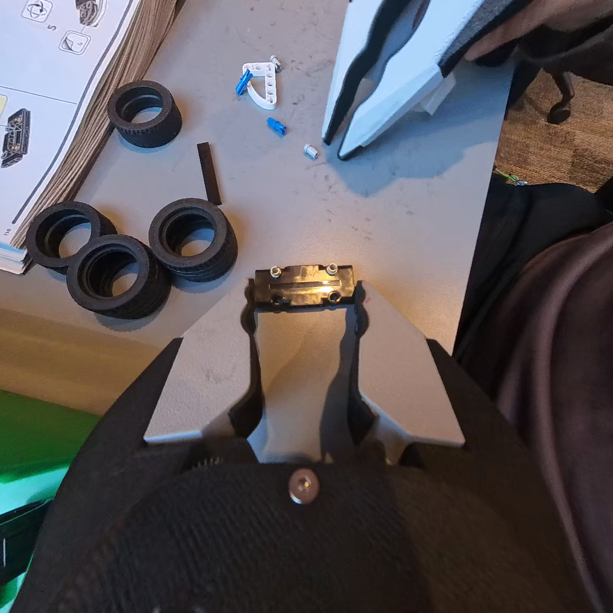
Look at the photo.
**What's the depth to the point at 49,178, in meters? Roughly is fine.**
0.15 m from the camera.

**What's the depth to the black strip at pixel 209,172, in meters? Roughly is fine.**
0.17 m from the camera.

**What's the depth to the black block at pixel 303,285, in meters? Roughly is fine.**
0.15 m from the camera.

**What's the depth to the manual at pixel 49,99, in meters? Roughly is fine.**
0.16 m from the camera.

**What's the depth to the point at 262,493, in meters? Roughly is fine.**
0.05 m from the camera.

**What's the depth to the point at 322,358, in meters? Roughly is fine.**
0.14 m from the camera.

